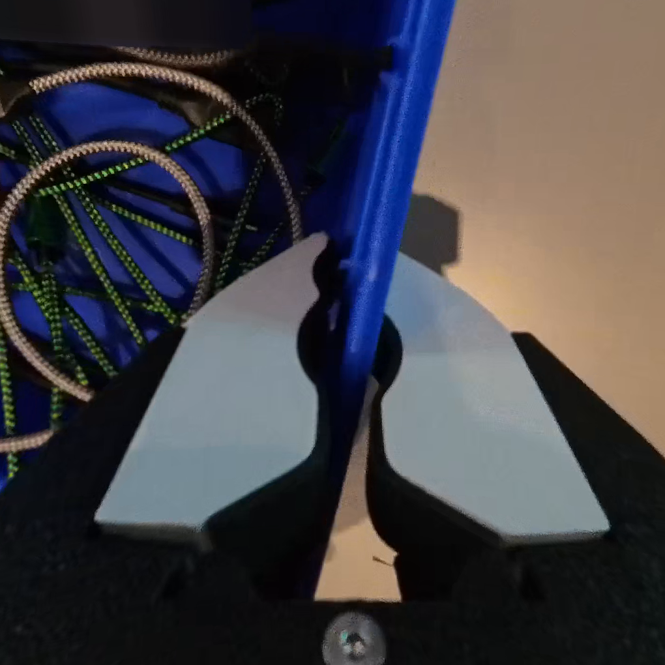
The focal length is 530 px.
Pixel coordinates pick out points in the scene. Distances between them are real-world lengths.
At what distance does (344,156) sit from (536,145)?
0.07 meters

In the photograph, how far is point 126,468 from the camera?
74mm

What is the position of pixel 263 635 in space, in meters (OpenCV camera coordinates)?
(-0.006, 0.028, 0.054)

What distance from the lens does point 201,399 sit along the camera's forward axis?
83mm

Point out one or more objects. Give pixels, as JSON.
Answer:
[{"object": "tangled grey braided USB cable", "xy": [110, 147]}, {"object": "green-and-black braided cable", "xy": [74, 217]}]

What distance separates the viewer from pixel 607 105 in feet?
0.55

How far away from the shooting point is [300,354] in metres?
0.09

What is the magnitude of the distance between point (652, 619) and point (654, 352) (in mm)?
156

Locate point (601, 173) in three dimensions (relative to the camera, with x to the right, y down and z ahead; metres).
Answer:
(0.093, -0.056, 0.172)

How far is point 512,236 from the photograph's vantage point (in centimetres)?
18.1

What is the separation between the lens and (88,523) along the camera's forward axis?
68mm

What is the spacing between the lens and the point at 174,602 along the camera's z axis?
63mm

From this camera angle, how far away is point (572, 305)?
185mm
